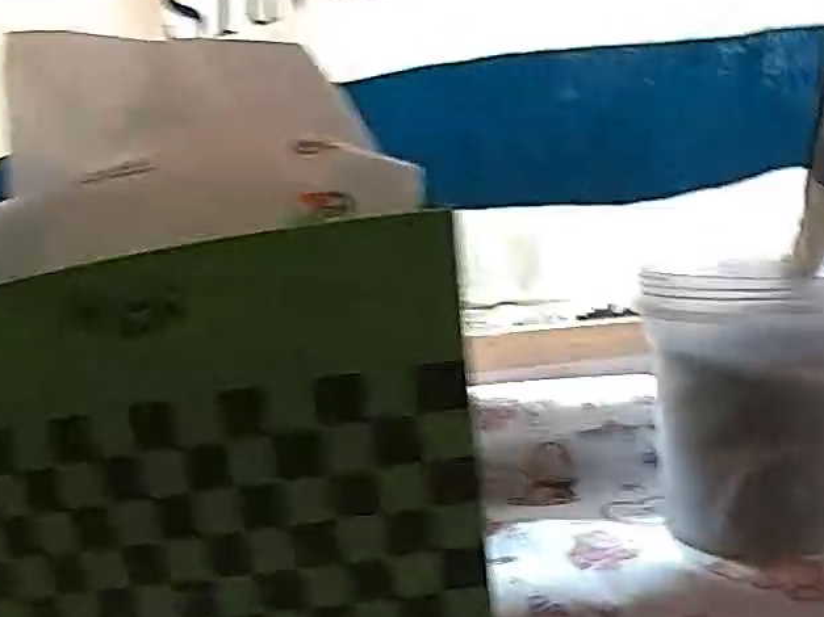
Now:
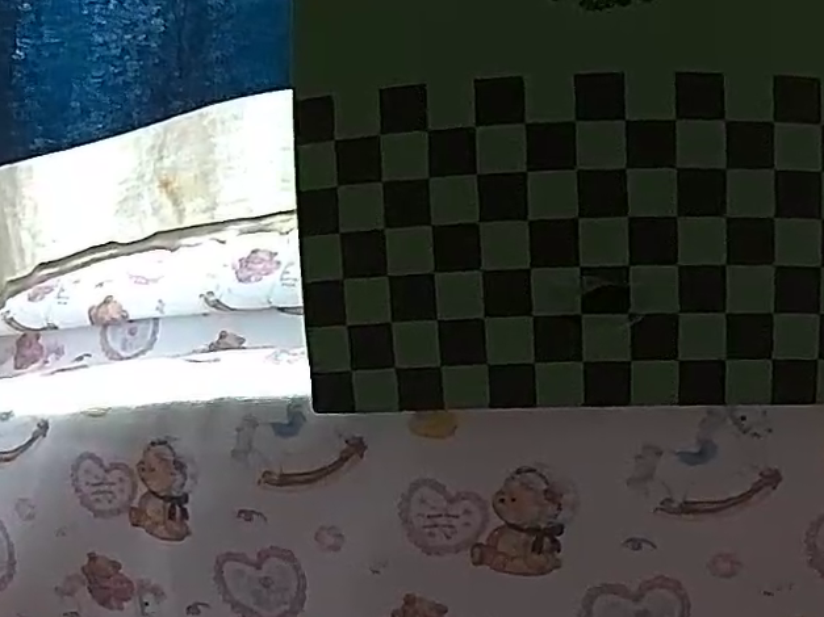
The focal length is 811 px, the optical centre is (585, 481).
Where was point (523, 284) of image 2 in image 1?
[129, 600]
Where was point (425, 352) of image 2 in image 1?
out of view
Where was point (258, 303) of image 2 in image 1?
out of view
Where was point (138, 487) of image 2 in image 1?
out of view
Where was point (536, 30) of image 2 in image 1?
[87, 366]
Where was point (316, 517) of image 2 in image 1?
out of view
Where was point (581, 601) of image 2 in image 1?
out of view
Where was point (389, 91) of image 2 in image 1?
out of view
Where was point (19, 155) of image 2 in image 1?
out of view
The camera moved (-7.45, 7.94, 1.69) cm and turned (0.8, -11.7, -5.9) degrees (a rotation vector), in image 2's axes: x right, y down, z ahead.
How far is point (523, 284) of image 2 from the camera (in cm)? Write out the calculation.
Match in image 1: (129, 600)
Lens distortion: too large to triangulate
Estimated depth ≈ 21.3 cm
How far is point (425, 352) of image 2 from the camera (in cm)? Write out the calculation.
Match in image 1: out of view, so can't triangulate
Estimated depth ≈ 22.0 cm
